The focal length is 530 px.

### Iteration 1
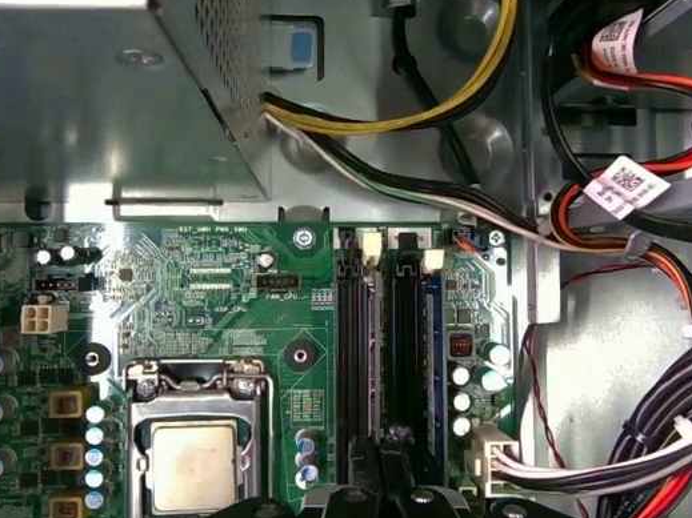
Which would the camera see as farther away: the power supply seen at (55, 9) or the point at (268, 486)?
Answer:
The point at (268, 486)
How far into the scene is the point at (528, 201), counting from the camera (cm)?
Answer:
21.2 cm
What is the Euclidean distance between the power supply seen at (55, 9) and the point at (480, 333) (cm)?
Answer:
17.2 cm
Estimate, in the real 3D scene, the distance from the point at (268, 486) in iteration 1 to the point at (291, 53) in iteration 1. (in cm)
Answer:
16.6 cm

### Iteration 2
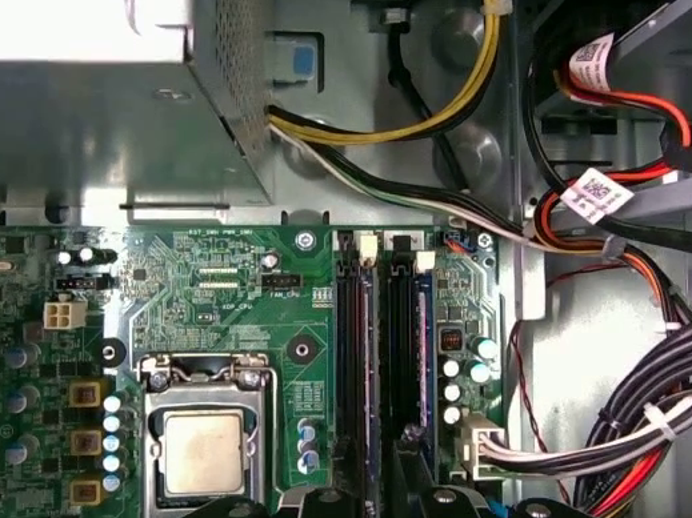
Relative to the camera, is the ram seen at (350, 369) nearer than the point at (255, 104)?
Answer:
No
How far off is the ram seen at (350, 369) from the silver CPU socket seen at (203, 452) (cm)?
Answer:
6.4 cm
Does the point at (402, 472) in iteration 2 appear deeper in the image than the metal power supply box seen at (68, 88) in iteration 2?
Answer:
Yes
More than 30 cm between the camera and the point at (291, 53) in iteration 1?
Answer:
No
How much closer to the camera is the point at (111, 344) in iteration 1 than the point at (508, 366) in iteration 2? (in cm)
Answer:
3.4 cm
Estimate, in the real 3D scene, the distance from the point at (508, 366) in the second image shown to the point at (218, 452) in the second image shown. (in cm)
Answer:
12.4 cm
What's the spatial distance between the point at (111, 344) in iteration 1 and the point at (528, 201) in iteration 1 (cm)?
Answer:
16.9 cm
